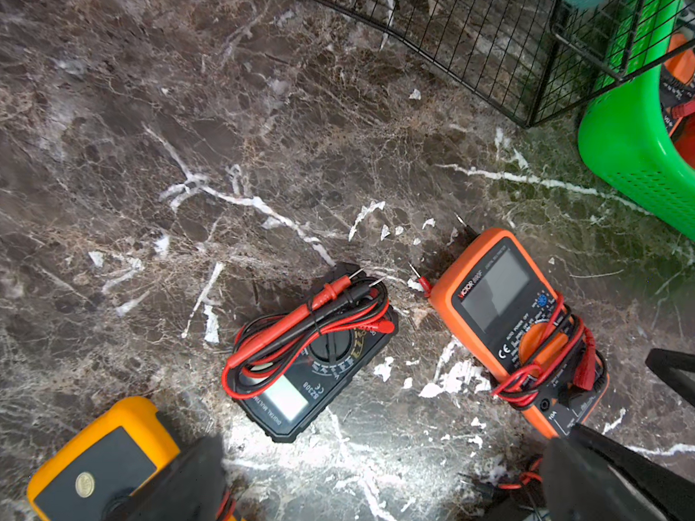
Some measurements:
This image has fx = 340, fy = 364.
Query: How far does the hand need to go straight ahead to be even with the orange meter seen at (499, 305)? In centimetres, please. Round it. Just the number.
Result: 15
Query: How far does the hand need to go straight ahead to be even with the green basket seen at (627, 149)? In centimetres, please. Round it. Just the number.
Result: 21
Query: How far does the hand need to go straight ahead to be even with the multimeter seen at (118, 452)? In centimetres, please. Round it. Just the number.
Result: 7
Query: lateral delta fingertips to the multimeter seen at (118, 452)
In centimetres, please. Round it. Just the number. Count right as positive.
Result: -16
Query: L/R offset to the green basket from the tips? In centimetres, please. Round it. Just the number. Use signs: + is right.
Result: 19
